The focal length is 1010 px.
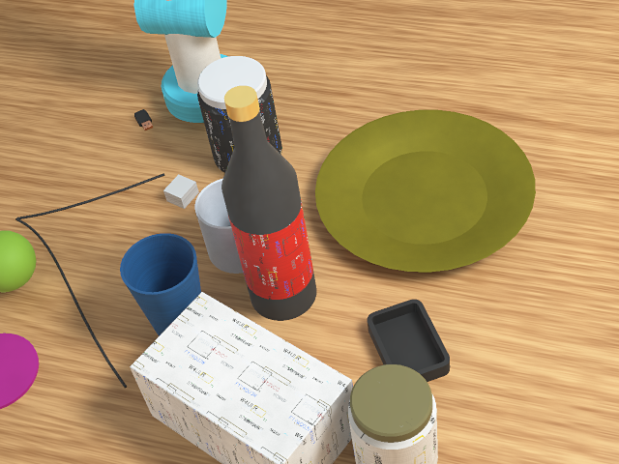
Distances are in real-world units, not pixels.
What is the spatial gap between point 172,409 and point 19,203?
42.7 centimetres

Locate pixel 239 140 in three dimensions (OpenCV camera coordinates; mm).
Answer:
(-65, -85, 938)

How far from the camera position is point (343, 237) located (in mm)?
1159

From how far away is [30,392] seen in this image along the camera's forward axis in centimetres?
109.4

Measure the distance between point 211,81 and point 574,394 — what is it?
543 millimetres

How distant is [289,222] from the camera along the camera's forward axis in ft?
3.303

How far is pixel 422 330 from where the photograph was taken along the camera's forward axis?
1086 mm

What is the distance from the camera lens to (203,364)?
0.976 m

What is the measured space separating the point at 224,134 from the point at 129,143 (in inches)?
7.26

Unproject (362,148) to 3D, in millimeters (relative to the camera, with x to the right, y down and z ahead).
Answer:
(66, -104, 1255)

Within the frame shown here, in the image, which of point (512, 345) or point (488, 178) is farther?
point (488, 178)

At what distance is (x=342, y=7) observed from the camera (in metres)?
1.464

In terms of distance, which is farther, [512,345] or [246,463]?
[512,345]

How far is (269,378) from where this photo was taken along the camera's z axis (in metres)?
0.958

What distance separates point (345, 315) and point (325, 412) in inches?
7.88

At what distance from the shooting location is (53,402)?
3.551ft

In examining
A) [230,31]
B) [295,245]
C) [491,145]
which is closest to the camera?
[295,245]
